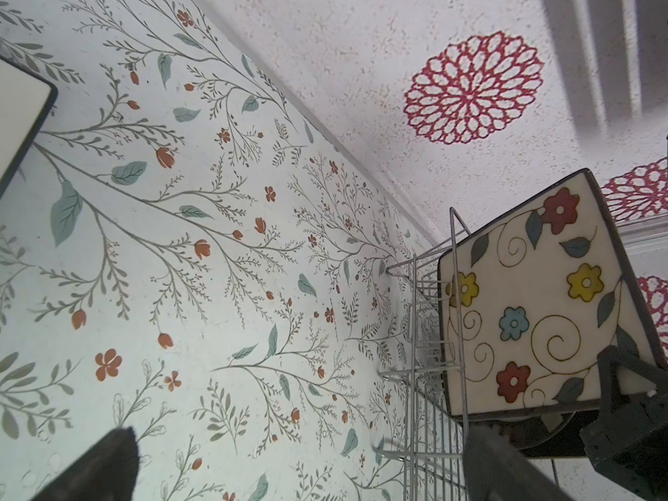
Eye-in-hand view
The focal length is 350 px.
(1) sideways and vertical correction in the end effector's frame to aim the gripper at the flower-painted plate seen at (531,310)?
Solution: Move 24.1 centimetres to the right and 13.0 centimetres down.
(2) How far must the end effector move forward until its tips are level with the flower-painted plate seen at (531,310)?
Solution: 23.3 centimetres forward.
